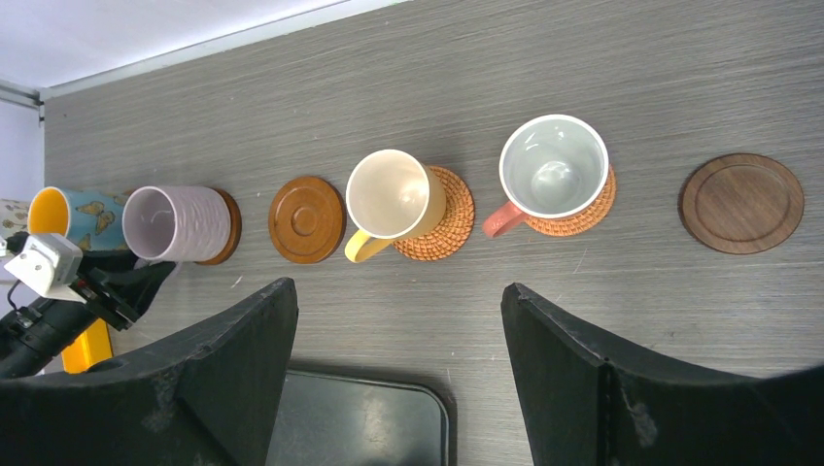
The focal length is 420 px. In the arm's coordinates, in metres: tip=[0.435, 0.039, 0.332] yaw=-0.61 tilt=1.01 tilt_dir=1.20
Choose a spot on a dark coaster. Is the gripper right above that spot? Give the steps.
Dark coaster: pixel (742, 194)
Spot straight below the gripper: (506, 280)
Offset right in the picture ≈ 0.211 m
Offset up in the picture ≈ 0.078 m
Picture right, in the arm's axes = (cos(yaw), sin(yaw)) = (cos(-0.61), sin(-0.61)) = (0.820, -0.573)
Picture up, in the arm's axes = (-sin(yaw), cos(yaw)) = (0.573, 0.820)
Move = offset right × picture right + offset up × picture up = 0.211 × (0.820, -0.573) + 0.078 × (0.573, 0.820) = (0.218, -0.057) m
Goal = tip + move = (0.435, 0.039) + (0.218, -0.057) = (0.653, -0.018) m
Length of the move = √(0.218² + (-0.057)²) = 0.225 m
Lined up (within 0.02 m)? 0.225 ≥ 0.02, so no
